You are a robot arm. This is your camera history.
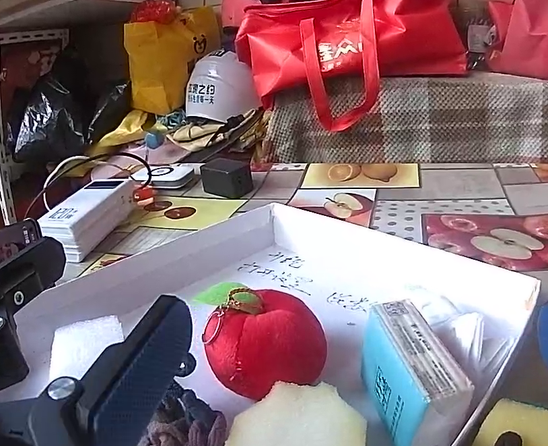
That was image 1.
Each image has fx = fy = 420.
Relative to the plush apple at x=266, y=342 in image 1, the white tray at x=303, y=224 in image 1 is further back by 16.2 cm.
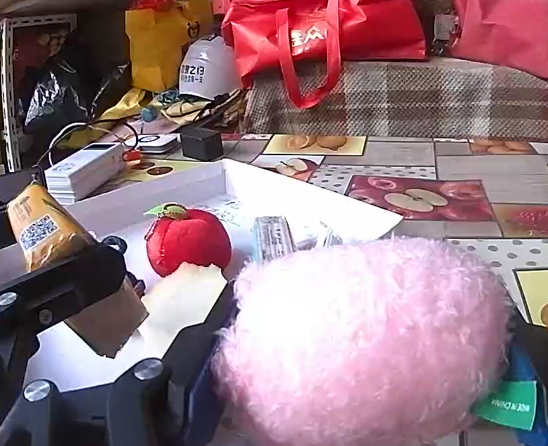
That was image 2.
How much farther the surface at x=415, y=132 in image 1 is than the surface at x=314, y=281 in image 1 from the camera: 33.6 cm.
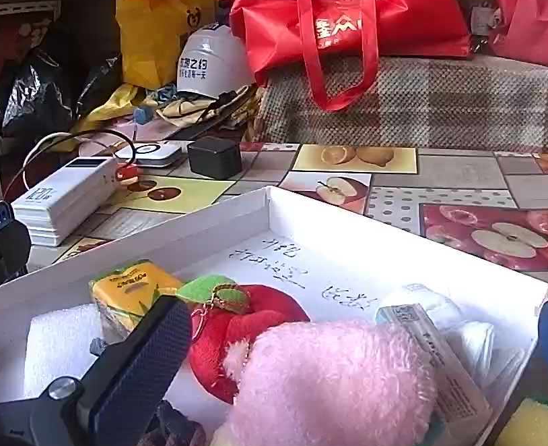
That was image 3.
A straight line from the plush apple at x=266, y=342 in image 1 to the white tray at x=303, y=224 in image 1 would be 17.5 cm long.
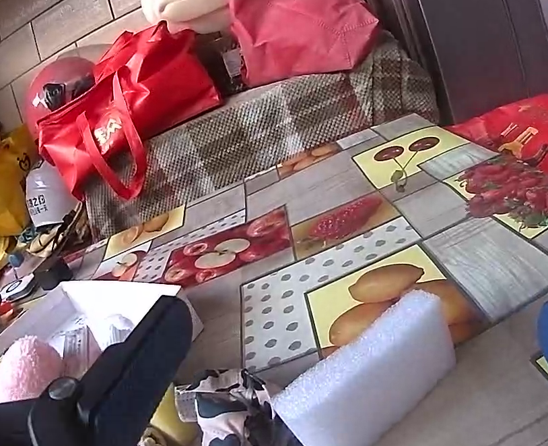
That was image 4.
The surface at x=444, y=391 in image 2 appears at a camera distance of 7.6 cm.
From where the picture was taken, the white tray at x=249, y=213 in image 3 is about 35.7 cm away.
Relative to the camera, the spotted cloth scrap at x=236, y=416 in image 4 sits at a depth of 19.4 cm.
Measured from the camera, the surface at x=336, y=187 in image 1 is 53.1 cm away.
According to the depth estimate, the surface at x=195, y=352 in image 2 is 9.0 cm from the camera.
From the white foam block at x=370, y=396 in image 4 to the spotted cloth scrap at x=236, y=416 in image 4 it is 7.0 cm.
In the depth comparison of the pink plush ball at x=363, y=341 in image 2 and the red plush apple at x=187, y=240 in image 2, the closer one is the pink plush ball.
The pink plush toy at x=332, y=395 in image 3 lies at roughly 12.0 cm from the camera.
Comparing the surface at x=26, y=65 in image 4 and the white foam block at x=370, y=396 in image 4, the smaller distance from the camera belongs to the white foam block at x=370, y=396 in image 4.
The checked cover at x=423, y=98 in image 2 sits 70.7 cm from the camera.
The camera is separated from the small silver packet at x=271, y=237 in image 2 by 27.8 cm.
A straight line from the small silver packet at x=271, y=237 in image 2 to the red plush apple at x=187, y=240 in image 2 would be 6.7 cm long.
